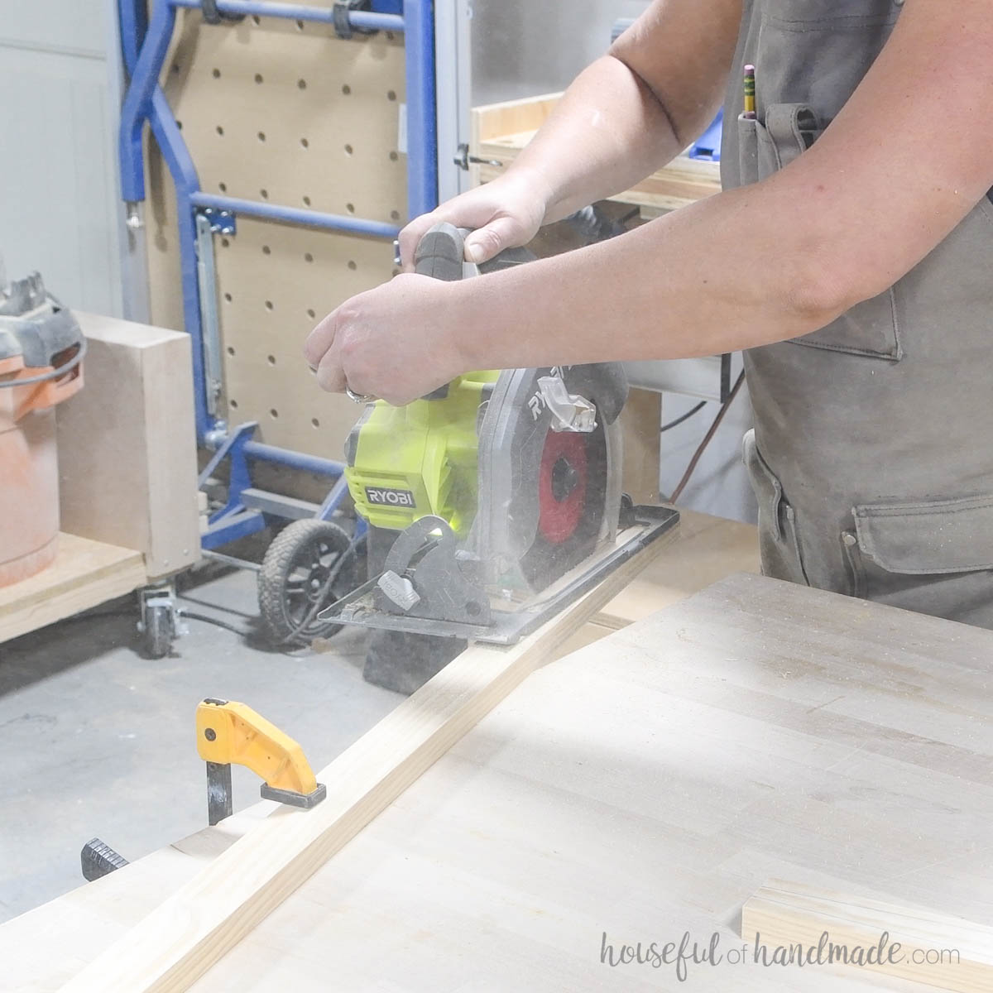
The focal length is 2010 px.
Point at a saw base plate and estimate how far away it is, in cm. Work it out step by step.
Pixel: (505, 610)
Endpoints: (323, 619), (674, 526)
Size in pixels = √((674 − 323)² + (619 − 526)²) = 363 px
Actual size ≈ 25.7 cm
Depth = focal length × actual size ÷ size in pixels = 2010 × 25.7 ÷ 363 = 142.3 cm
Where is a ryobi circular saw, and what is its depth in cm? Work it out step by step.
Pixel: (492, 491)
Endpoints: (451, 635), (531, 256)
Size in pixels = √((531 − 451)² + (635 − 256)²) = 387 px
Actual size ≈ 27.8 cm
Depth = focal length × actual size ÷ size in pixels = 2010 × 27.8 ÷ 387 = 144.4 cm
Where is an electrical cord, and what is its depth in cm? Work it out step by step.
Pixel: (707, 438)
Endpoints: (671, 502), (744, 371)
Size in pixels = √((744 − 671)² + (502 − 371)²) = 150 px
Actual size ≈ 17.4 cm
Depth = focal length × actual size ÷ size in pixels = 2010 × 17.4 ÷ 150 = 233.2 cm
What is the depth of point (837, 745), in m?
1.263
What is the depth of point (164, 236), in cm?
271.4
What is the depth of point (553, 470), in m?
1.473
